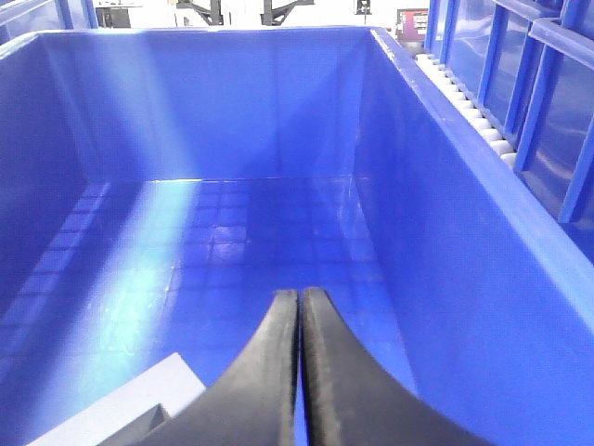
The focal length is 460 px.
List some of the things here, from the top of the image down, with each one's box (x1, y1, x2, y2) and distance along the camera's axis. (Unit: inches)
- blue plastic bin: [428, 0, 562, 147]; 26.2 in
- blue plastic crate: [516, 16, 594, 258]; 18.2 in
- blue plastic bin: [0, 27, 594, 446]; 20.9 in

